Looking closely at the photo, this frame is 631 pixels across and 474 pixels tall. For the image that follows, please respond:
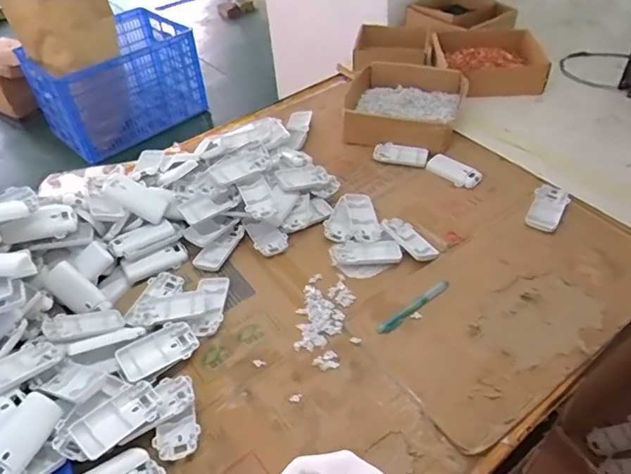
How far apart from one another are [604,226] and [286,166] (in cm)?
49.4

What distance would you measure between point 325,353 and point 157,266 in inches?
11.10

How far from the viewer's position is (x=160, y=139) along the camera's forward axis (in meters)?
2.184

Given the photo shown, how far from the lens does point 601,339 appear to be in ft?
2.082

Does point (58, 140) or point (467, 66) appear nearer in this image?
point (467, 66)

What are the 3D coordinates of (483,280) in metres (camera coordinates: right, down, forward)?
(0.235, 0.061, 0.713)

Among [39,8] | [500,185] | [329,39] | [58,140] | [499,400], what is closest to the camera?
[499,400]

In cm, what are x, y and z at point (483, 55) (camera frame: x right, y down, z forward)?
(35.1, -37.9, 106.5)

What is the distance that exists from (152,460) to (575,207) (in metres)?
0.681

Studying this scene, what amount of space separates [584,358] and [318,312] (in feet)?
1.082

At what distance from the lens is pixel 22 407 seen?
0.532 m

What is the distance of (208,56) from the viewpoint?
241.5 cm

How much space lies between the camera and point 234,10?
2.537m

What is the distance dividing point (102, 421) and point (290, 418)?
8.06 inches

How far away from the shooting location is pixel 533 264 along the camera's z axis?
0.725 meters

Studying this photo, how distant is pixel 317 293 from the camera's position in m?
0.703

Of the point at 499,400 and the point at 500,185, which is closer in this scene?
the point at 499,400

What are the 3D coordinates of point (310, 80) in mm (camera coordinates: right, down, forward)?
(-14, -470, 1526)

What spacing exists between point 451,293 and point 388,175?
25.0cm

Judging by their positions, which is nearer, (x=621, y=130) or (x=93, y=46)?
(x=621, y=130)

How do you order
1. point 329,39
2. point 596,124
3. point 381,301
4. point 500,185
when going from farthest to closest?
point 329,39, point 596,124, point 500,185, point 381,301

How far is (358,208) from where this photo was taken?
30.98 inches

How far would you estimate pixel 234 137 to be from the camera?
2.985 feet
